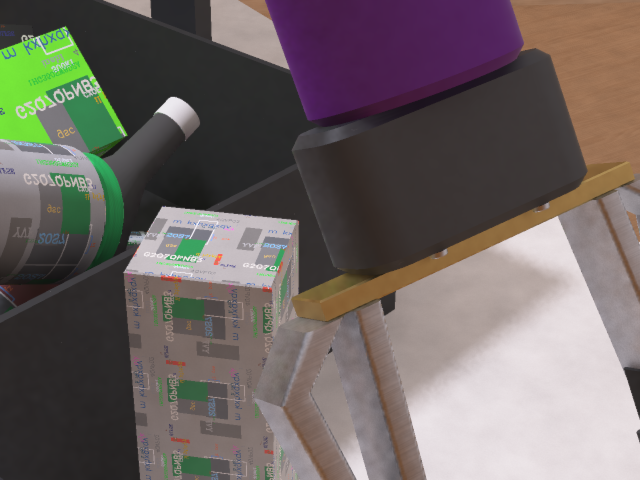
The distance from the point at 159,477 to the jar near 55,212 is 16.7 centimeters.
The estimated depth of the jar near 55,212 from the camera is 74.2 centimeters.
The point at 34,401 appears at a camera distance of 71.8 centimeters.
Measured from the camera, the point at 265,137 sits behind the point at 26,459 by 27.7 centimeters.
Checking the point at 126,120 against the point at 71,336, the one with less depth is the point at 71,336.
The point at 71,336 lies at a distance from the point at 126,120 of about 43.3 centimeters.
